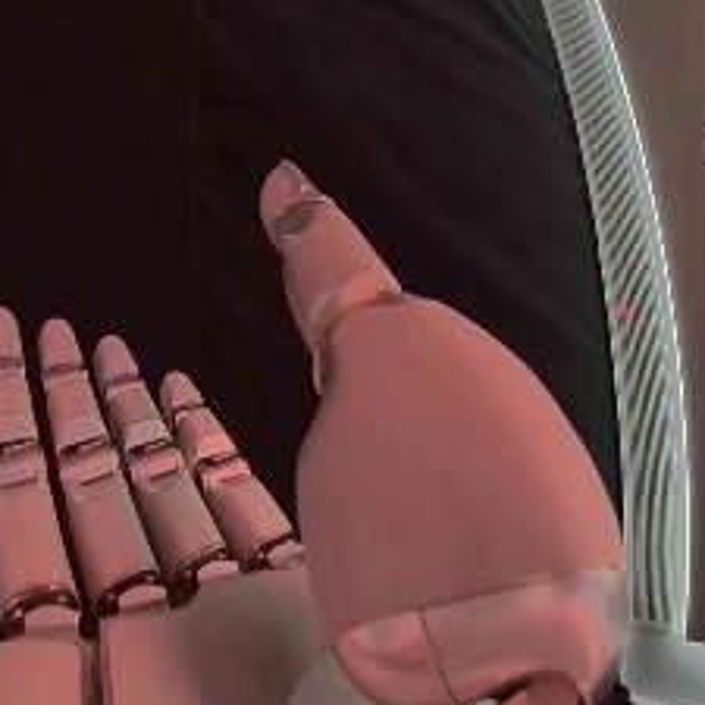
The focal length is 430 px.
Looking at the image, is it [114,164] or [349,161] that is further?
[349,161]

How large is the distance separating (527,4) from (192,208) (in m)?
1.397

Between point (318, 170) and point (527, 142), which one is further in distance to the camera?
point (527, 142)

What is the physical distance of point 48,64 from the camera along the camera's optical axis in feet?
1.657

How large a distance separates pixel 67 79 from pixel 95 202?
19.2 cm

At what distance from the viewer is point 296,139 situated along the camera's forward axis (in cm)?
71.6

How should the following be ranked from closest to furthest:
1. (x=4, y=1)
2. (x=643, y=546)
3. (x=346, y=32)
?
(x=4, y=1)
(x=346, y=32)
(x=643, y=546)

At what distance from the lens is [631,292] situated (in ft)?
3.715

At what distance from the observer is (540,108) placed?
1.169 metres

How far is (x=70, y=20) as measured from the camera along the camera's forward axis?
1.727 feet

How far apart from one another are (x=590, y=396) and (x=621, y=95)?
31.19 inches

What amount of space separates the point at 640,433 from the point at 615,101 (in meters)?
0.846

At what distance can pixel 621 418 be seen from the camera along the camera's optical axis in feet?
3.735

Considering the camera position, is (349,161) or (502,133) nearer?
(349,161)

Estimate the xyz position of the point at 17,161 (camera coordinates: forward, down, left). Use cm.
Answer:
(46.3, -21.8, 48.4)

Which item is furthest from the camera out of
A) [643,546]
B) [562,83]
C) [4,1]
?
[562,83]

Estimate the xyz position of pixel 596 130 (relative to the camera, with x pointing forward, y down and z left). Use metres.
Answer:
(1.208, -0.578, -0.829)

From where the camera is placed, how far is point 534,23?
1.260m

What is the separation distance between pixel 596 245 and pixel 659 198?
23.5 cm

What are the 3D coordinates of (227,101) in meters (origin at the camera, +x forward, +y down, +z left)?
(0.653, -0.347, 0.213)

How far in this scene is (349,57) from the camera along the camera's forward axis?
80.3cm

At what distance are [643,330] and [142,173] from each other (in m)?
1.317

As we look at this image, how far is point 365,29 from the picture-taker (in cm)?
83.7
